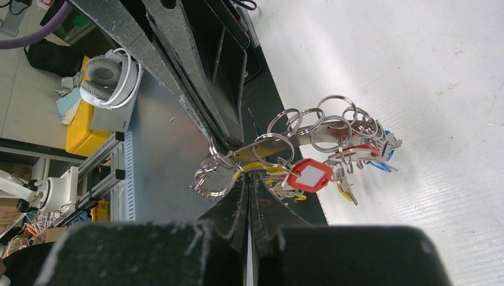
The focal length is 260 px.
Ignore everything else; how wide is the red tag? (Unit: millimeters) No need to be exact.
23mm.
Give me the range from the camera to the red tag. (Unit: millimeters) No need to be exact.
163mm.
